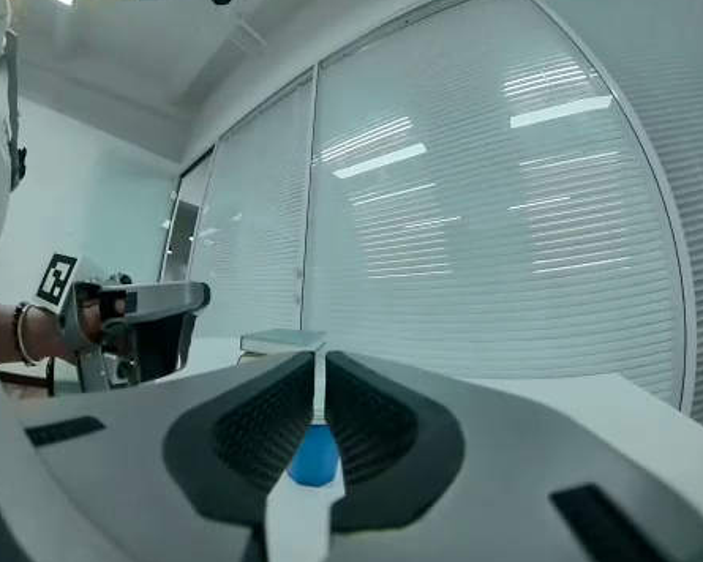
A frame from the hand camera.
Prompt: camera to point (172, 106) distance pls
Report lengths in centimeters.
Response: 189.9 centimeters from the camera.

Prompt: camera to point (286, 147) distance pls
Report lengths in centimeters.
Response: 104.2 centimeters from the camera.

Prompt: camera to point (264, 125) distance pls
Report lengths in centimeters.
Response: 120.2 centimeters from the camera.

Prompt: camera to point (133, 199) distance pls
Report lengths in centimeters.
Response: 169.7 centimeters from the camera.

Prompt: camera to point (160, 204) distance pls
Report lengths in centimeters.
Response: 191.8 centimeters from the camera.

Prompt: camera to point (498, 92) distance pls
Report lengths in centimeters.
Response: 54.8 centimeters from the camera.

